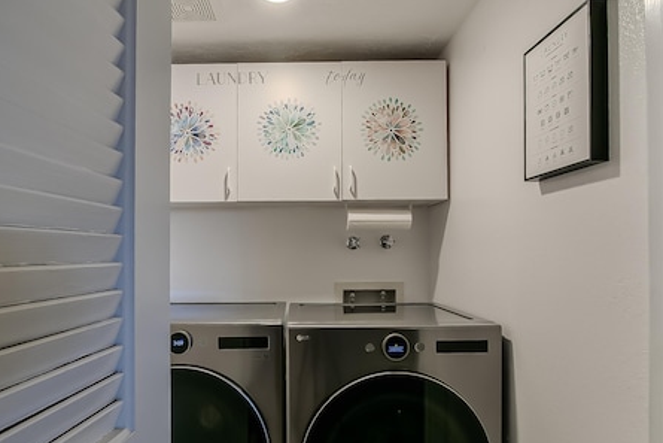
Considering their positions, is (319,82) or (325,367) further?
(319,82)

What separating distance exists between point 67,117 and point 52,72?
1.8 inches

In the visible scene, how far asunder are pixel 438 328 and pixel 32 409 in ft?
4.08

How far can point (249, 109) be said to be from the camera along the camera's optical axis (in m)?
1.84

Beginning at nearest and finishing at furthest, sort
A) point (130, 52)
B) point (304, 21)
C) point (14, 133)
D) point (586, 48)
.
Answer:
point (14, 133) < point (130, 52) < point (586, 48) < point (304, 21)

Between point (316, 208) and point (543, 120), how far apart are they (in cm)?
116

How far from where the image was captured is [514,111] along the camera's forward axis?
4.43 ft

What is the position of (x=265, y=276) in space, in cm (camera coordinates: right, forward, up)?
(-35, 211, -29)

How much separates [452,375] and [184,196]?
129cm

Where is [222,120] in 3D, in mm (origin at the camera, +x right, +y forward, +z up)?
(-488, 1829, 444)

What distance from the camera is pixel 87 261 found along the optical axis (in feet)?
1.55

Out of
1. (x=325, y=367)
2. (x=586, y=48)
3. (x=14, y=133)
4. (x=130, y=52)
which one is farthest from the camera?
(x=325, y=367)

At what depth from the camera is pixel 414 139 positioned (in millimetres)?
1887

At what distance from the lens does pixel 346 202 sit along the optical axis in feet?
6.26

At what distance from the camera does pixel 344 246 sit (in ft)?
7.02

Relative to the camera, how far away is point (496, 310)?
57.7 inches

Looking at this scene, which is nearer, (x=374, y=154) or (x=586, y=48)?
(x=586, y=48)

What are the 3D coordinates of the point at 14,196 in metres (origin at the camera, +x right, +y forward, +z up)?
(-0.31, 0.38, 0.02)

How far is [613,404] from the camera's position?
917mm

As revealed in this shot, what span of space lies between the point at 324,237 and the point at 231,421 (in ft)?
3.31

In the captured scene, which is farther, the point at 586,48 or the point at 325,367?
the point at 325,367

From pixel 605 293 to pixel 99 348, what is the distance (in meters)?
0.99

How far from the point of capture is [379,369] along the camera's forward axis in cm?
141
